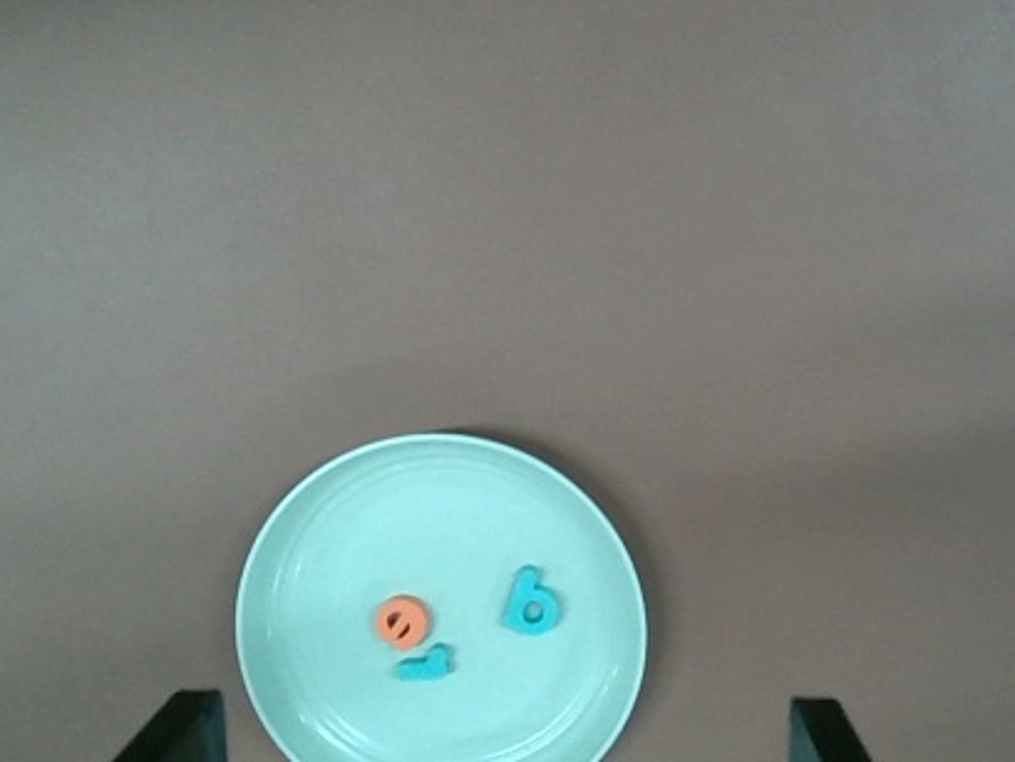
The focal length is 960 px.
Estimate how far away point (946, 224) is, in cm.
45.5
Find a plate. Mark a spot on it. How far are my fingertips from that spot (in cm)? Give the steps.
Where the fingertips would meet: pixel (516, 718), depth ≈ 16.4 cm
Plate: pixel (465, 726), depth ≈ 49.1 cm
Forward = object depth - fingertip depth = 49.1 - 16.4 = 32.7 cm
Right of the fingertips ≈ -4.8 cm
Down from the fingertips ≈ 12.3 cm
Distance = √(forward² + right² + down²) = √(32.7² + (-4.8)² + 12.3²) = 35.3 cm
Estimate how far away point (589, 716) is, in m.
0.481
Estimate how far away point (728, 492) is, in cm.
47.5
